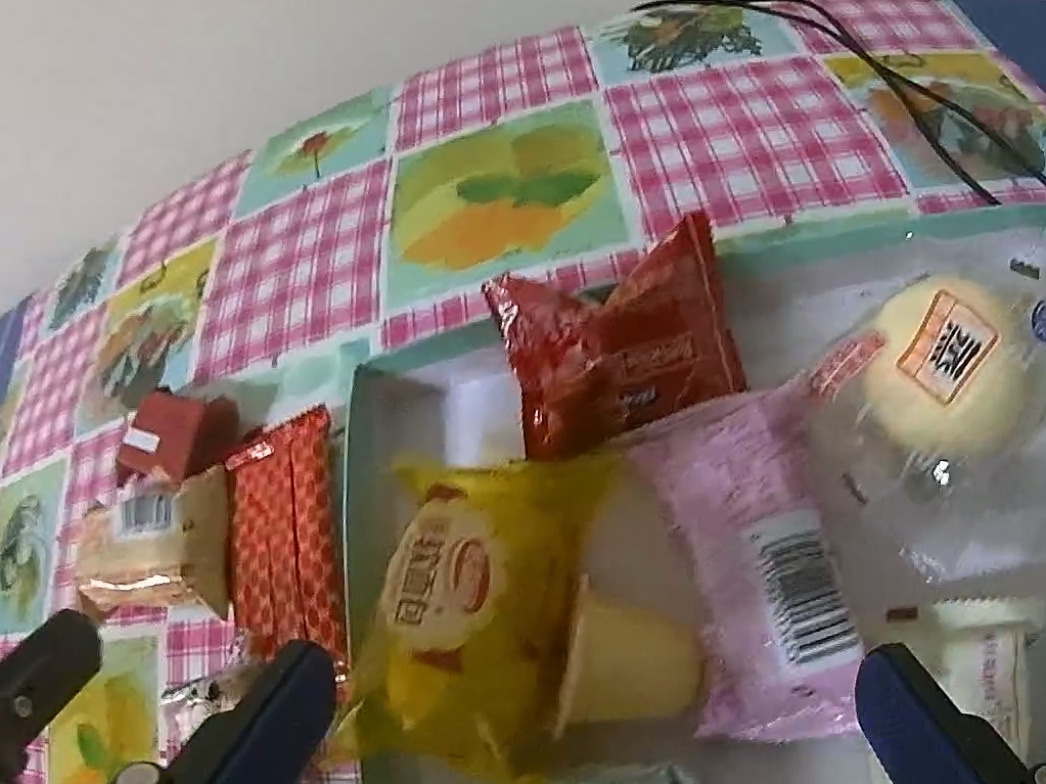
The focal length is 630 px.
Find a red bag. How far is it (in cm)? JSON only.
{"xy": [631, 355], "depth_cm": 18.3}
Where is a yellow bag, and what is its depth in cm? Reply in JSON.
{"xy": [467, 590], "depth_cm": 15.6}
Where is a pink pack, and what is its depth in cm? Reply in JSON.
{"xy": [774, 549], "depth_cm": 15.0}
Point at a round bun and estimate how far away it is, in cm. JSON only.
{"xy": [948, 375], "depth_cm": 15.5}
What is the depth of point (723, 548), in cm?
15.6
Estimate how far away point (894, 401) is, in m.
0.167
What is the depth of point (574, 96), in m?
0.305
